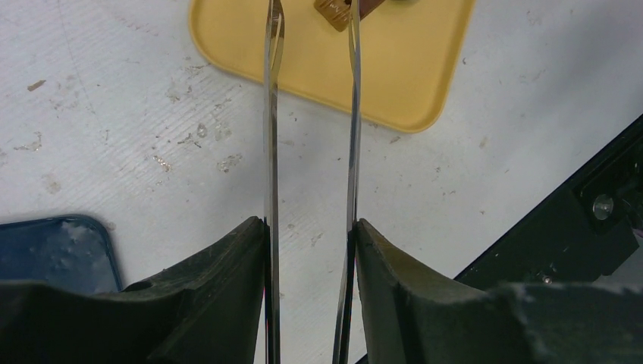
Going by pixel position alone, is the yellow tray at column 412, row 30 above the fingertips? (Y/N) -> Y.
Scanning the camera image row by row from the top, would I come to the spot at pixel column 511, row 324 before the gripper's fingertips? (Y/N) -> N.
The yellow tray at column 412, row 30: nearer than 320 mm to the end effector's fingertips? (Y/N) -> Y.
